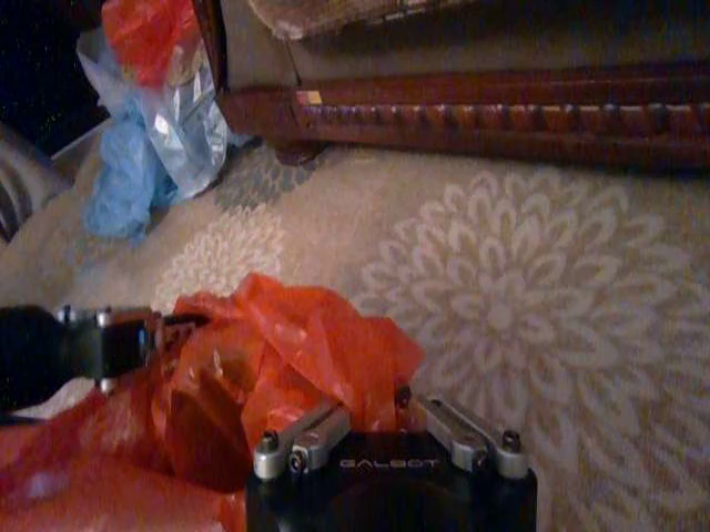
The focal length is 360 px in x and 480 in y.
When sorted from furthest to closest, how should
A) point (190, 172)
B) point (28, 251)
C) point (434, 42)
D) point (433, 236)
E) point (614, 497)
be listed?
point (28, 251) → point (190, 172) → point (433, 236) → point (434, 42) → point (614, 497)

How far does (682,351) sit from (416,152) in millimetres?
469

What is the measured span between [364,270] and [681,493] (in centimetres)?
42.7

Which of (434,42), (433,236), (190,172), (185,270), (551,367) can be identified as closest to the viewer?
(551,367)

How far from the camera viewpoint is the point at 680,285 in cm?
41.6

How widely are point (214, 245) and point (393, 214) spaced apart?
417 mm

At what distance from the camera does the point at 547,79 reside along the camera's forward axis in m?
0.431

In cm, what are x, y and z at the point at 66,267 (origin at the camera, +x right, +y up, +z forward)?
(-83.1, 1.4, 101.9)

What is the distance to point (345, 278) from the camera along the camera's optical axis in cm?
61.4

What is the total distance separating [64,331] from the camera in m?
0.222

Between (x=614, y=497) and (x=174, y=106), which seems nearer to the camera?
(x=614, y=497)

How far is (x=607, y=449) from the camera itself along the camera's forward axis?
363 mm

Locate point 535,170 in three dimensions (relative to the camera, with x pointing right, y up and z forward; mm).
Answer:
(286, 126, 581)

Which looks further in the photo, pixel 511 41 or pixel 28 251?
pixel 28 251

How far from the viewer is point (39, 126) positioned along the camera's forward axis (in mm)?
1606

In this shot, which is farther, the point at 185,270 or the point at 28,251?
the point at 28,251

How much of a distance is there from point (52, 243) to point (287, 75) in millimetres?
996

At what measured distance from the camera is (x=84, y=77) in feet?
5.396

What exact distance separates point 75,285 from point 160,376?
3.009 feet

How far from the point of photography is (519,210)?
0.555 metres

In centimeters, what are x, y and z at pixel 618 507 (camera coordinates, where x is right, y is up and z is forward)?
(24.4, -16.4, 33.7)

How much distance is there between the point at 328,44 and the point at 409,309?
1.117 feet

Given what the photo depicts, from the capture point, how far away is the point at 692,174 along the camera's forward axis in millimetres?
479
